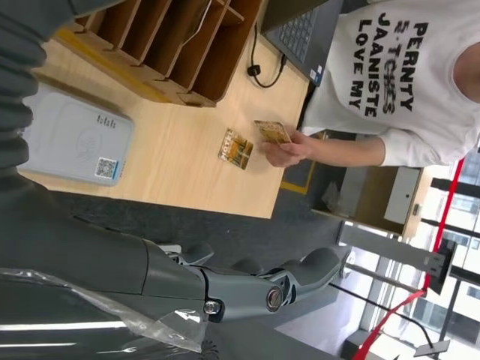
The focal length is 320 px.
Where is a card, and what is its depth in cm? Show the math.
Pixel: (235, 149)
Edges: (230, 162), (242, 136)
Apparent size = √((242 - 230)² + (162 - 136)²) = 29 px
Physical size ≈ 5.3 cm
Depth = focal length × physical size / apparent size = 320 × 5.3 / 29 = 58.5 cm
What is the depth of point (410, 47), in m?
0.793
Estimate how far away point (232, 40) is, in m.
0.372
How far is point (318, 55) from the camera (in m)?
0.714
